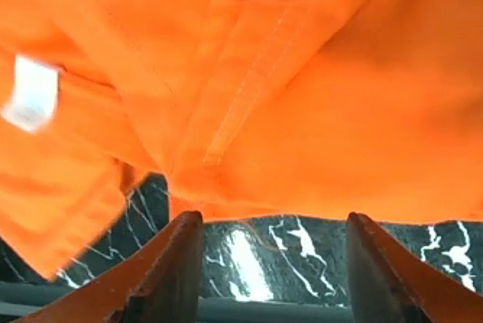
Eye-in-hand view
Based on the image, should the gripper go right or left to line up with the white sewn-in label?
Left
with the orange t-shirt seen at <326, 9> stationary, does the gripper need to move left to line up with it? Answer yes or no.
No
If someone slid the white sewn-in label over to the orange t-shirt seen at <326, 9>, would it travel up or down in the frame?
Up
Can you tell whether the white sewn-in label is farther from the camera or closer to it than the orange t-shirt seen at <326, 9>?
Farther
